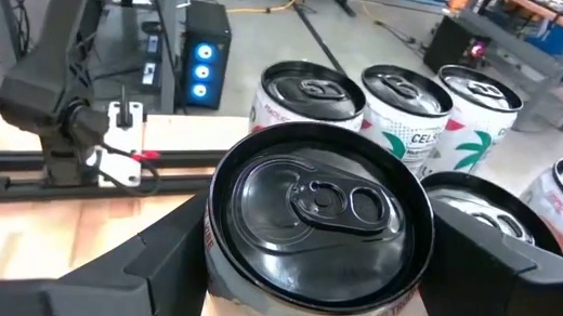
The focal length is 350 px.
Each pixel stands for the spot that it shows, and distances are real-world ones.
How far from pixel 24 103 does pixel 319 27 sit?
3.57m

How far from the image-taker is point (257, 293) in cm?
7.4

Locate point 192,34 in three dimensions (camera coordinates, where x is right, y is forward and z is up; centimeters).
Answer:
(-45.7, 179.0, 63.6)

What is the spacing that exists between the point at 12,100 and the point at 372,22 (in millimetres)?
4332

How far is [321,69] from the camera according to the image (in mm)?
193

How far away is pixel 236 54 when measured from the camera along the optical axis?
2741mm

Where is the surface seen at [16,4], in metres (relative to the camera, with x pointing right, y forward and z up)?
(-1.034, 1.351, 0.599)

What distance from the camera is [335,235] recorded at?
82 mm

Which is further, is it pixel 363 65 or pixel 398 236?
pixel 363 65

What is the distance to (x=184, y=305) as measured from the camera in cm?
7.7

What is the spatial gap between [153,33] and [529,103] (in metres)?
2.88

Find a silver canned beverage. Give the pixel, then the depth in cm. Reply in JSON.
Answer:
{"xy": [315, 239], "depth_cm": 8.0}

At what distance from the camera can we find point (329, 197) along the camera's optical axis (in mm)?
87

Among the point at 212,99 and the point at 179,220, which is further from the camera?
the point at 212,99

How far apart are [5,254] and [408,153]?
16.89 inches

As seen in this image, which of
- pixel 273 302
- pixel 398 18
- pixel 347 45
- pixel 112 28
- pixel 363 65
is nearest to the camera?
pixel 273 302

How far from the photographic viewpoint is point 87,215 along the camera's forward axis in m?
0.44

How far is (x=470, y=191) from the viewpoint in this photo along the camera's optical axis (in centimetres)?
14.0
